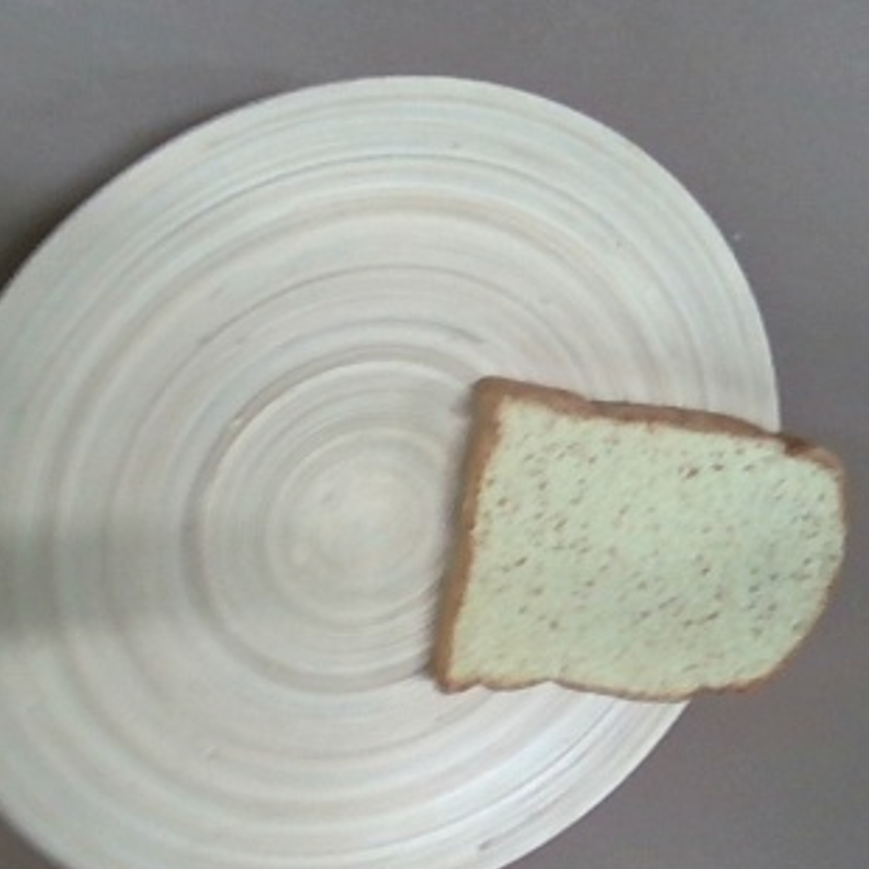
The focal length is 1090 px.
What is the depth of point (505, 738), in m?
0.431
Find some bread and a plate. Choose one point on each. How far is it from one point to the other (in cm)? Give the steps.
Bread: at (646, 553), depth ≈ 38.8 cm
Plate: at (186, 497), depth ≈ 35.2 cm
Difference in the image plane ≈ 15.9 cm
Depth difference = 38.8 − 35.2 = 3.6 cm
Distance = √(difference in the image plane² + depth difference²) = √(15.9² + 3.6²) = 16.3 cm
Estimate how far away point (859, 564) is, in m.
0.496
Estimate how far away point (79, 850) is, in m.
0.368
